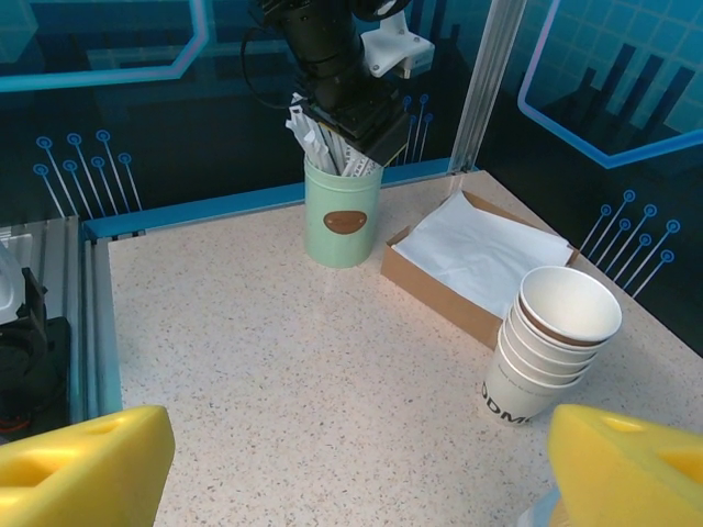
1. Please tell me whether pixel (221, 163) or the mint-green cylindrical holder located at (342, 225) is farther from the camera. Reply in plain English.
Measured from the camera, the farther of pixel (221, 163) and the mint-green cylindrical holder located at (342, 225) is pixel (221, 163).
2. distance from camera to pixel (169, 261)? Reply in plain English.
Pixel (169, 261) lies at roughly 616 mm from the camera.
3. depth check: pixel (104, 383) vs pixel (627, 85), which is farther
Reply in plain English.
Depth comparison of pixel (104, 383) and pixel (627, 85): the farther is pixel (627, 85).
